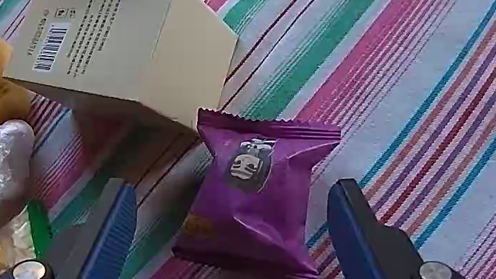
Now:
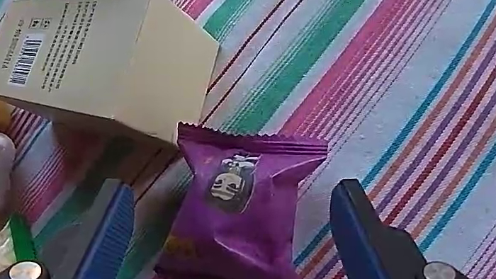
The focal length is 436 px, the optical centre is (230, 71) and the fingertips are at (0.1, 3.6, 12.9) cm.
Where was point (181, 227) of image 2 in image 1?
[200, 207]
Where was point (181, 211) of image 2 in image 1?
[200, 193]
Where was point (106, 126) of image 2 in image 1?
[131, 109]
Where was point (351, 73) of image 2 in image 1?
[363, 65]
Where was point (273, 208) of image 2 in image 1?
[288, 190]
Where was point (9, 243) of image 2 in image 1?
[26, 227]
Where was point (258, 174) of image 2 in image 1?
[275, 156]
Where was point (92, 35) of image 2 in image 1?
[117, 24]
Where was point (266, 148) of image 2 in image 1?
[282, 132]
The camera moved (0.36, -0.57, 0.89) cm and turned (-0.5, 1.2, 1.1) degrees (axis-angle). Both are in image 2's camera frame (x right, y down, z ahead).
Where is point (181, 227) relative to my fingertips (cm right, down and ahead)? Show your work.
Match in image 1: (200, 207)
Lens distortion: too large to triangulate
Depth by eye ≈ 13.5 cm
Right of the camera ≈ -1.6 cm
Down from the camera ≈ 5.1 cm
Offset = (right, down, depth) − fingertips = (-1.6, 5.1, 13.5) − (0.1, 3.6, 12.9) = (-1.7, 1.5, 0.6) cm
Between the fingers? maybe
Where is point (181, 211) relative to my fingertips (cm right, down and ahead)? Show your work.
Match in image 1: (200, 193)
Lens distortion: too large to triangulate
Depth by eye ≈ 13.8 cm
Right of the camera ≈ -1.6 cm
Down from the camera ≈ 4.6 cm
Offset = (right, down, depth) − fingertips = (-1.6, 4.6, 13.8) − (0.1, 3.6, 12.9) = (-1.7, 1.0, 0.9) cm
Between the fingers? maybe
